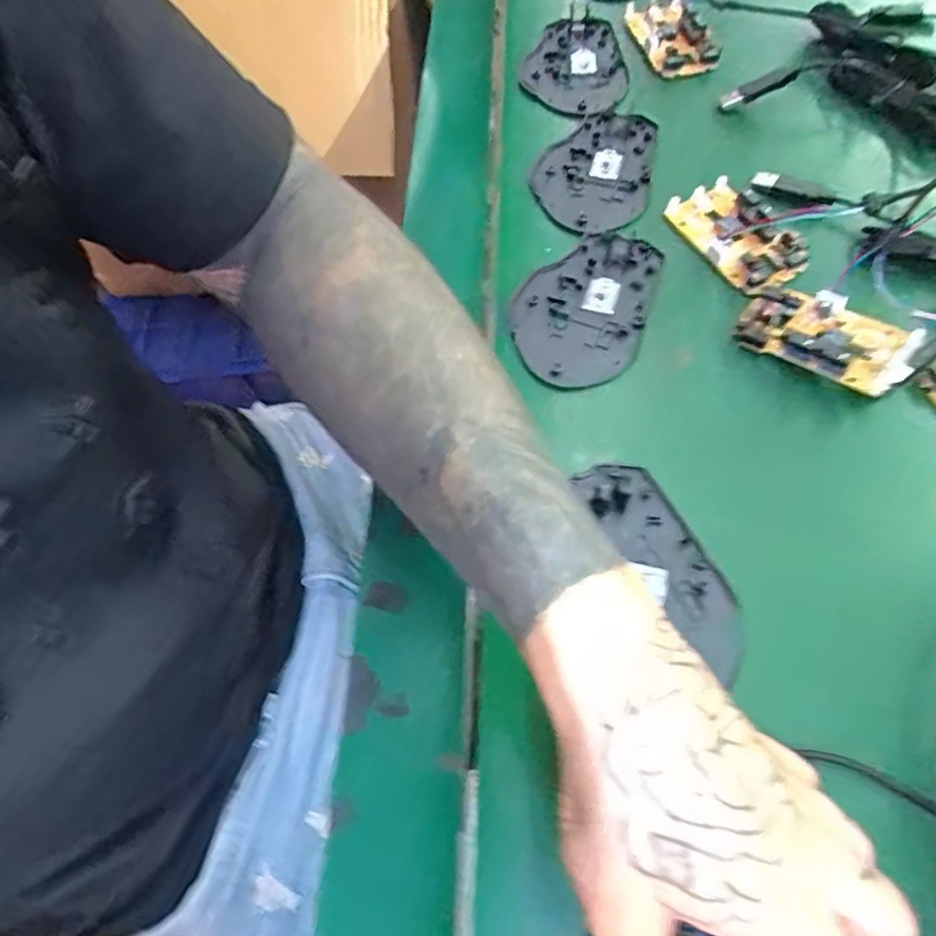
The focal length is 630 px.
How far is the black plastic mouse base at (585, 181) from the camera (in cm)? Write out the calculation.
Endpoints: (529, 174), (652, 174)
True span ≈ 7.8 cm
Span in the image = 652 - 529 = 123 px
Distance from the camera = focal length × true span / span in the image = 630 × 7.8 / 123 = 40.0 cm
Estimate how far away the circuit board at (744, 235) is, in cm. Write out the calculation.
Endpoints: (695, 188), (788, 281)
True span ≈ 7.6 cm
Span in the image = √((788 - 695)² + (281 - 188)²) = 132 px
Distance from the camera = focal length × true span / span in the image = 630 × 7.6 / 132 = 36.3 cm
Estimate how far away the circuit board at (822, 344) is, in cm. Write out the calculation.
Endpoints: (747, 304), (919, 371)
True span ≈ 9.5 cm
Span in the image = √((919 - 747)² + (371 - 304)²) = 185 px
Distance from the camera = focal length × true span / span in the image = 630 × 9.5 / 185 = 32.4 cm
